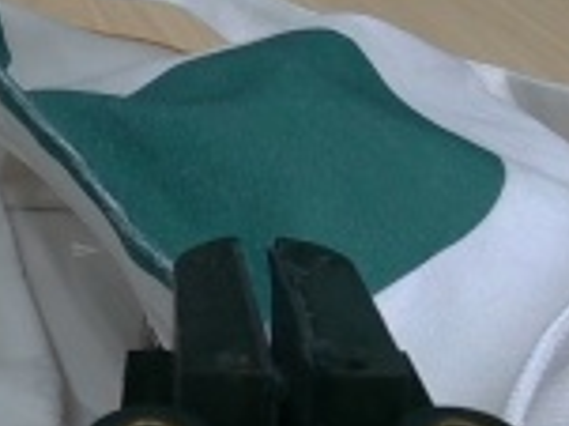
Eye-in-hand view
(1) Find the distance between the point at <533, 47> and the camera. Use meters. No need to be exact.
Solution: 0.51 m
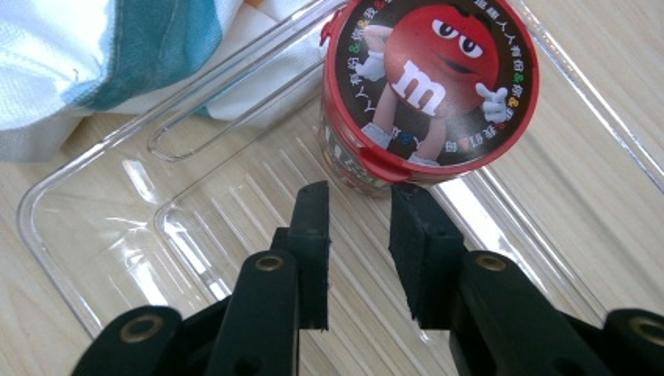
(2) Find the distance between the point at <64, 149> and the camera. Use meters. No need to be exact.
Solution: 0.17 m
